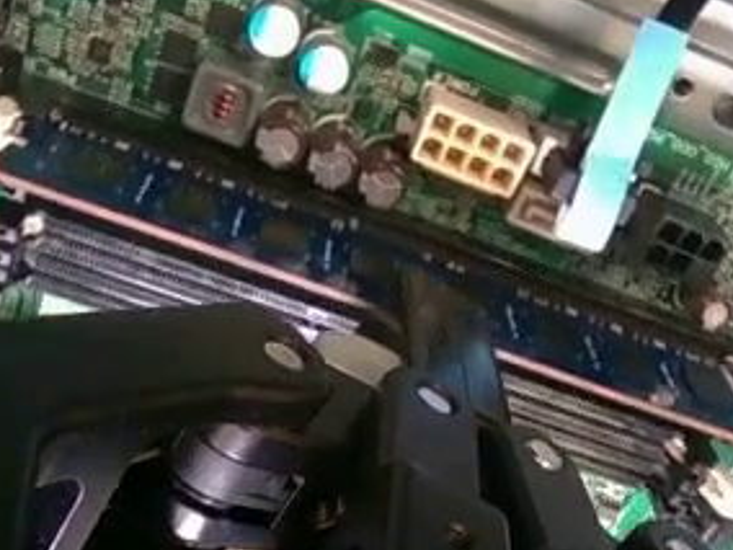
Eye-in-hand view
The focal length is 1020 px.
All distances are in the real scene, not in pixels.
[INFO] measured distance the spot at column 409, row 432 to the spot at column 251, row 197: 7.0 centimetres.
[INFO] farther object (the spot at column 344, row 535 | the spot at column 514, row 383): The spot at column 514, row 383.
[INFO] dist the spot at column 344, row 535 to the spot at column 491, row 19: 10.9 centimetres.
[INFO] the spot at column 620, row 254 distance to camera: 18.7 centimetres.
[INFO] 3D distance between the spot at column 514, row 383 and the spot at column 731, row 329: 4.3 centimetres.
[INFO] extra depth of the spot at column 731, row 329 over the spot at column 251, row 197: 2.6 centimetres.
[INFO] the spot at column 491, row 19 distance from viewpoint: 17.8 centimetres.
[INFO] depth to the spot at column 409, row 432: 10.8 centimetres.
